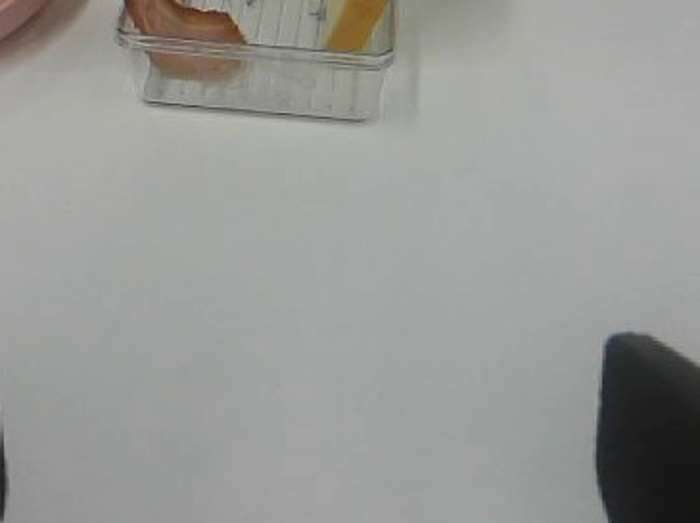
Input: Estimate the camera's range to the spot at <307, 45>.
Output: 49.7 cm.
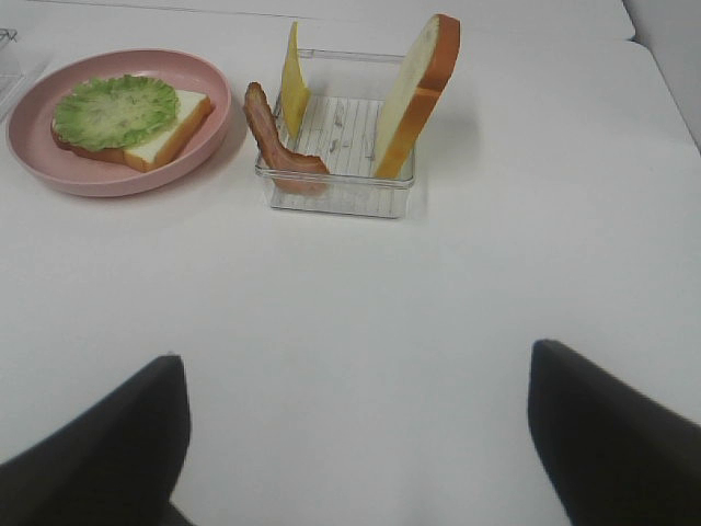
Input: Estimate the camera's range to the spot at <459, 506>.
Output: 32.2 cm.
